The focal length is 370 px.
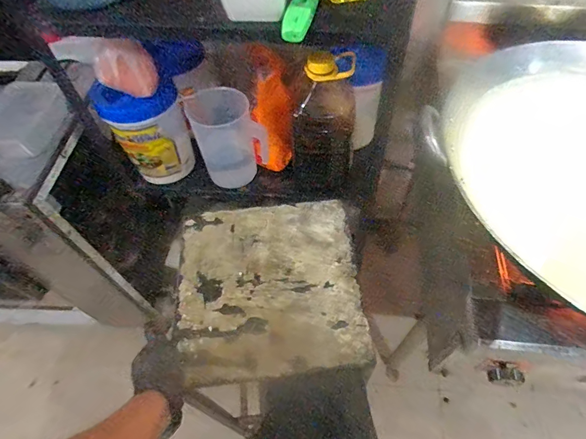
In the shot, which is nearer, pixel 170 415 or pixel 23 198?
pixel 170 415

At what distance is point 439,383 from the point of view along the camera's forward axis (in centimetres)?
109.9

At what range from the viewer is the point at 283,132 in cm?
84.6

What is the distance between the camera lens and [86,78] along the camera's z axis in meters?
1.014

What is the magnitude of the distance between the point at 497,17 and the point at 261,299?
2.627 feet

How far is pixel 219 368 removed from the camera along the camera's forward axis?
543 mm

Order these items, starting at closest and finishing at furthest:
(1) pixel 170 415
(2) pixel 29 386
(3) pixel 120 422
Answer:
1. (3) pixel 120 422
2. (1) pixel 170 415
3. (2) pixel 29 386

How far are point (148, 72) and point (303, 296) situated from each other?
1.783ft

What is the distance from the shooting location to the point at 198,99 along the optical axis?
0.819m

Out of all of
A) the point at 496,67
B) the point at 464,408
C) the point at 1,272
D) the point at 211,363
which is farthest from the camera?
the point at 464,408

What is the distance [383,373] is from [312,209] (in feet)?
2.340

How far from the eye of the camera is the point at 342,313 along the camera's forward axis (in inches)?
22.11

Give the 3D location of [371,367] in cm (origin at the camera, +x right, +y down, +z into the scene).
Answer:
(11.6, 21.8, 53.3)

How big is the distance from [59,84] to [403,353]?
1.126 m

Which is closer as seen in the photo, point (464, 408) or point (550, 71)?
point (550, 71)

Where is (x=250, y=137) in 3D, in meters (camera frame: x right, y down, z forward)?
(-0.096, -0.189, 0.860)

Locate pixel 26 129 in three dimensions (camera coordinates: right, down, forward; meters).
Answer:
(-0.524, -0.178, 0.763)

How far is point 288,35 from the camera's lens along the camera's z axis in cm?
52.2

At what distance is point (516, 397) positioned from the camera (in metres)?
1.058

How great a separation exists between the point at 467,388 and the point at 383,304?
0.351m

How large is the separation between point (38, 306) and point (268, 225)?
1.134m

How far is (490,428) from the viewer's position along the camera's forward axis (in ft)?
3.454
